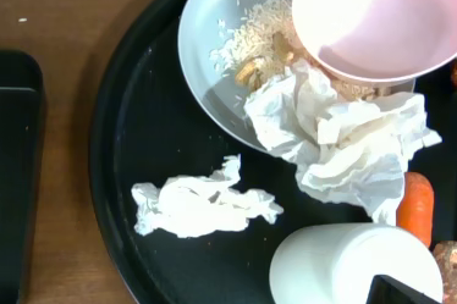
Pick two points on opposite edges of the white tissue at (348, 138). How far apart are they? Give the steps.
Real size: about 10.8 cm
Edge pixels: (247, 99), (407, 161)
Apparent size = sqrt((407 - 247)^2 + (161 - 99)^2) = 172 px
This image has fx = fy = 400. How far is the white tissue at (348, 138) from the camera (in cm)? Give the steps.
Depth = focal length * real size / apparent size = 400 * 10.8 / 172 = 25.1 cm
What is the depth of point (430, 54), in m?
0.272
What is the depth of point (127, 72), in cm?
30.9
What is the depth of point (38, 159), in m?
0.285
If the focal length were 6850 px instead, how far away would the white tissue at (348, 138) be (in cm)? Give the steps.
Depth = focal length * real size / apparent size = 6850 * 10.8 / 172 = 430.1 cm
